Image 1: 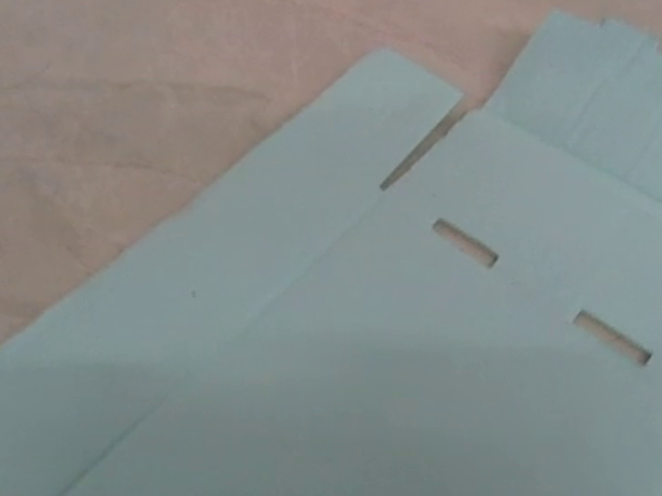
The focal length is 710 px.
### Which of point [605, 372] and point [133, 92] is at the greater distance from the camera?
Point [133, 92].

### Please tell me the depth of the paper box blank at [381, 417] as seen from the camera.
16.4 cm.

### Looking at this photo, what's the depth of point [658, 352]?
17.3 cm.

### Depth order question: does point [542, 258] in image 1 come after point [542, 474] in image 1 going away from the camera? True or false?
True.

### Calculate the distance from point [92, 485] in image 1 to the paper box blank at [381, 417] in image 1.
6.6 cm.

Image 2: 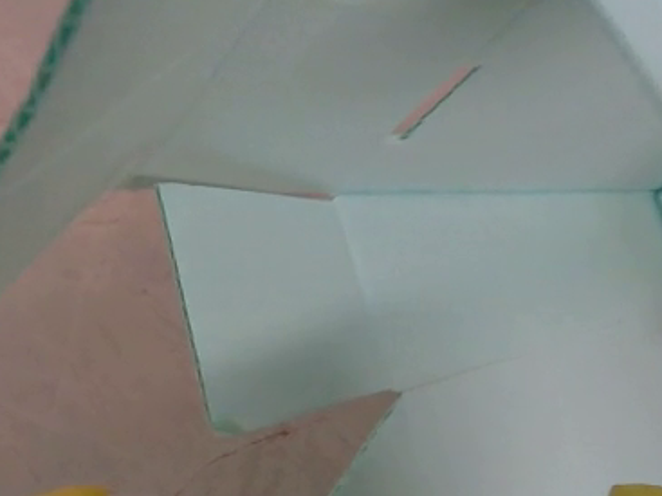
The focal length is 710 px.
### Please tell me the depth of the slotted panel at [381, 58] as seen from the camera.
9.5 cm.

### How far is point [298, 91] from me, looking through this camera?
9.5 cm.

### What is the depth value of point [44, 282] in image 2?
19.6 cm.

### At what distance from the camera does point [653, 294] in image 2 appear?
21.2 cm.

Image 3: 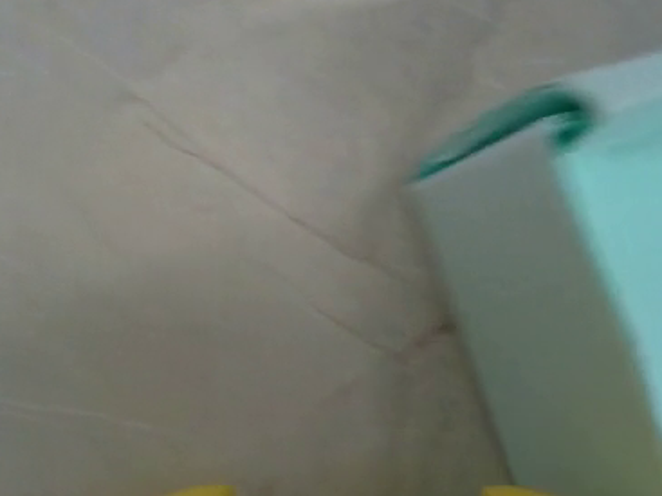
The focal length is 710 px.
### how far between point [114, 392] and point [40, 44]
4.9 cm.

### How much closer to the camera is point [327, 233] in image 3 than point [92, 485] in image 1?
4.9 cm.

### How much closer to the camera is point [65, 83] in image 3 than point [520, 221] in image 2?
7.4 cm.

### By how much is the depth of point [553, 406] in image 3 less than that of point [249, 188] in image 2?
2.6 cm.

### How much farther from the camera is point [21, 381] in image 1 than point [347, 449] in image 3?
6.8 cm.

